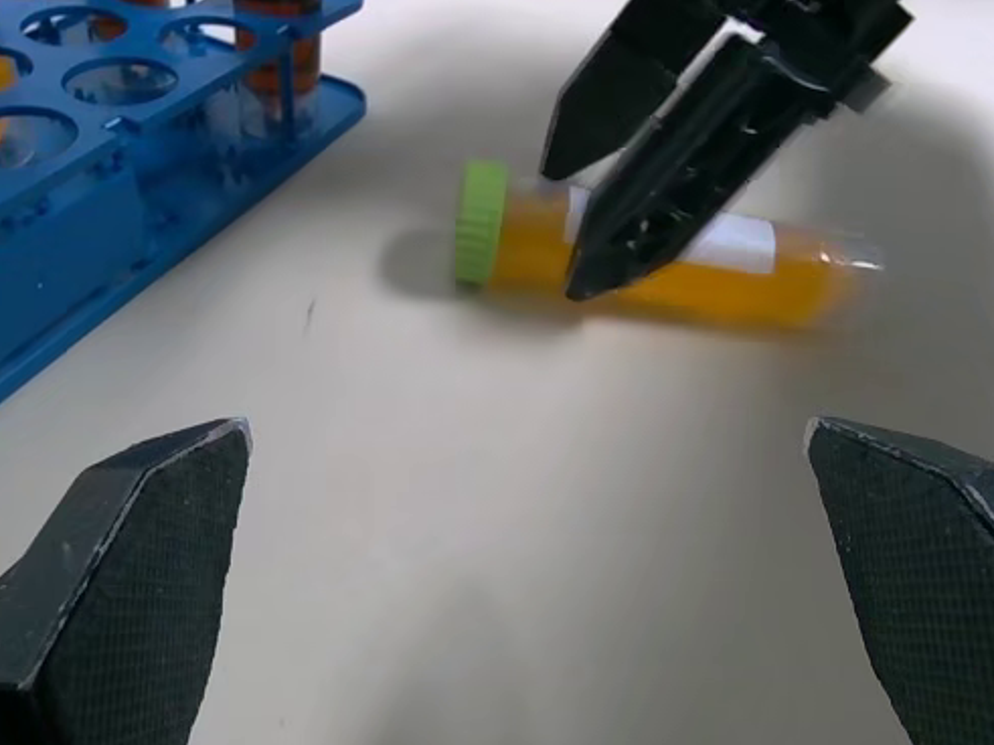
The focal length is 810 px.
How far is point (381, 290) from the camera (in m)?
0.225
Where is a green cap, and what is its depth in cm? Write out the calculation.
Position in the image: (484, 191)
Opposite edges: (469, 283), (489, 163)
Apparent span = sqrt((489 - 469)**2 + (283 - 163)**2) = 122 px
True span ~ 3.2 cm
Depth = focal length * true span / apparent span = 810 * 3.2 / 122 = 21.2 cm
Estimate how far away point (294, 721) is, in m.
0.139
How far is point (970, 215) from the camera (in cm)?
28.5
